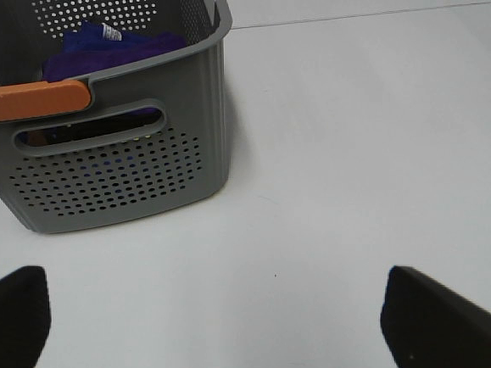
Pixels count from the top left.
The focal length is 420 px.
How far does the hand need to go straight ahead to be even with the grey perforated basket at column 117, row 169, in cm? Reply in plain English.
The forward offset of the grey perforated basket at column 117, row 169 from the gripper's fingertips along the gripper's pointing direction is 25.4 cm.
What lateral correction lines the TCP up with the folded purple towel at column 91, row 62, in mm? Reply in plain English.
The off-center distance of the folded purple towel at column 91, row 62 from the gripper centerline is 146 mm to the left.
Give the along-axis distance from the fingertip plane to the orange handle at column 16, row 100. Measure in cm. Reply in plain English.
Depth-wise, along the approach, the orange handle at column 16, row 100 lies in front of the fingers by 19.1 cm.
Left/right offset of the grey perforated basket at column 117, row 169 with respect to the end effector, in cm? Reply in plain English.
The left/right gap between the gripper fingers and the grey perforated basket at column 117, row 169 measures 8.6 cm to the left.
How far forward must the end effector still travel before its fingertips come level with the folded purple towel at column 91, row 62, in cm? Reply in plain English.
Moving straight along its axis, the tool tip reaches the level of the folded purple towel at column 91, row 62 after 42.3 cm.
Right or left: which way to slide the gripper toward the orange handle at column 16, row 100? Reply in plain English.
To line up with the orange handle at column 16, row 100, the gripper must shift left.
